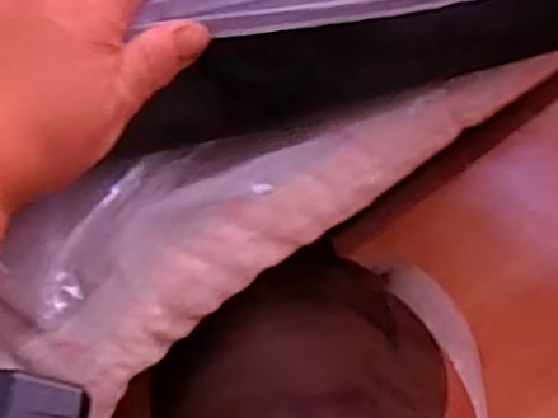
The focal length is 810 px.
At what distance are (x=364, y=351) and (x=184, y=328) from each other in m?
0.11

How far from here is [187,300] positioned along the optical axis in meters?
0.37

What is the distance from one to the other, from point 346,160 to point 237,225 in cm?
6.0

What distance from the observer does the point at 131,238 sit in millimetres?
368

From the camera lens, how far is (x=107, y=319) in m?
0.36

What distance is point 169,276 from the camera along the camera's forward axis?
365 mm

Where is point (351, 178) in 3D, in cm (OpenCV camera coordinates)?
(3.4, -1.5, 38.1)

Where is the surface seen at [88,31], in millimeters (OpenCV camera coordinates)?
(-71, -66, 296)

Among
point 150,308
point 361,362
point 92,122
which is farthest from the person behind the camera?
point 361,362

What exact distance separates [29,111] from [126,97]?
0.04m

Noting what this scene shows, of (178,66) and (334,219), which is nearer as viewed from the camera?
(178,66)

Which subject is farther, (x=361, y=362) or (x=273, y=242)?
(x=361, y=362)

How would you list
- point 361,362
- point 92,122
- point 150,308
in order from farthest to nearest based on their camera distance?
point 361,362
point 150,308
point 92,122

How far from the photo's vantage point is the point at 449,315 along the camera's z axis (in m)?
0.77

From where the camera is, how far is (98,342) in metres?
0.36

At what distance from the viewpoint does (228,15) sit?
322 millimetres

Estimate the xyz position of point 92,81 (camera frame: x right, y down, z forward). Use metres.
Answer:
(-0.070, -0.048, 0.299)

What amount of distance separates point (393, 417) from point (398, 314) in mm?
87

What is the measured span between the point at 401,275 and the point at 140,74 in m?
0.51

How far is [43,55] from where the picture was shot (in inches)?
11.33

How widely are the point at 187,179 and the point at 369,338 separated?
147 mm

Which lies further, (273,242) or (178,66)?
(273,242)

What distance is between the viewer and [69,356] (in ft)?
1.17
